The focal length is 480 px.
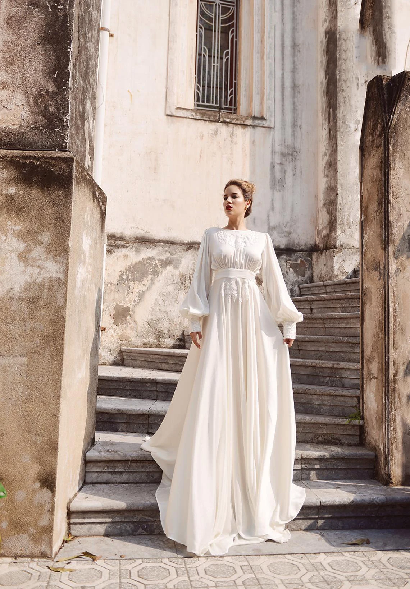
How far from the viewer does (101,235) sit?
145 inches

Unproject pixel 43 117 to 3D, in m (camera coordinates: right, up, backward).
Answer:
(-0.99, 1.08, -2.91)

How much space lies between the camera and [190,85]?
7.21 m

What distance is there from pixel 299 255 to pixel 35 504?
524 centimetres

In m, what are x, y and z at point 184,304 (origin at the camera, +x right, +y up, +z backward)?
(-0.14, -0.07, -3.29)

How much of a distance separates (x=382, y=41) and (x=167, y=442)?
6.58 metres

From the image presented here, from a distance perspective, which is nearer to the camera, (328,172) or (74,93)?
(74,93)

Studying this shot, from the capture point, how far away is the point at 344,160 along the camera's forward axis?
673 centimetres

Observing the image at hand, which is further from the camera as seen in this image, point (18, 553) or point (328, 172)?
point (328, 172)

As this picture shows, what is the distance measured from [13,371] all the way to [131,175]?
173 inches

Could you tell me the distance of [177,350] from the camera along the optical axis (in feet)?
18.6

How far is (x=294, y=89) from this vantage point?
23.6 feet

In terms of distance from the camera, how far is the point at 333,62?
689 centimetres

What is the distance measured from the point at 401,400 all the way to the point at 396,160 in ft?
6.21

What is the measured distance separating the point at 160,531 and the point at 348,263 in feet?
15.3

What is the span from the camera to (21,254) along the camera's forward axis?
2791 mm

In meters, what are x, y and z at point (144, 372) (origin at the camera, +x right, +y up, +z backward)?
(-0.68, -0.88, -5.33)

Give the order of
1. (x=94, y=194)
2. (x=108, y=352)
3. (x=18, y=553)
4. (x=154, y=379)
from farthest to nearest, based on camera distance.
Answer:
(x=108, y=352) → (x=154, y=379) → (x=94, y=194) → (x=18, y=553)

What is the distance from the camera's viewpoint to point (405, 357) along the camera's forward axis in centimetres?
367

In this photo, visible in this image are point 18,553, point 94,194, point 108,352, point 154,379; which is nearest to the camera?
point 18,553

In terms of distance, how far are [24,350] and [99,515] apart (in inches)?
47.1

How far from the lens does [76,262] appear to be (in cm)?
295

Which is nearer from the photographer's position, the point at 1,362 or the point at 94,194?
the point at 1,362
